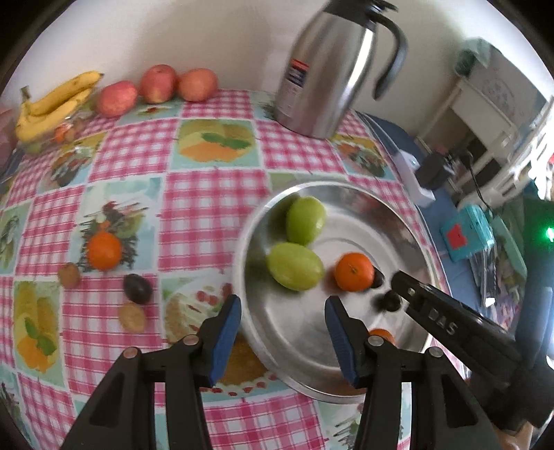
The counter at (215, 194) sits 8.8 inches from the camera.
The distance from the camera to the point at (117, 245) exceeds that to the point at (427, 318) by 2.3 inches.
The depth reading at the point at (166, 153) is 9.0 inches.
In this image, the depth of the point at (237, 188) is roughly 9.2 inches.
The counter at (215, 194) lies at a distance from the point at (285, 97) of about 7.9 inches.
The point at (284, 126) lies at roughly 12.4 inches from the camera.
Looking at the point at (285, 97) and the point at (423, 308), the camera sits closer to the point at (423, 308).
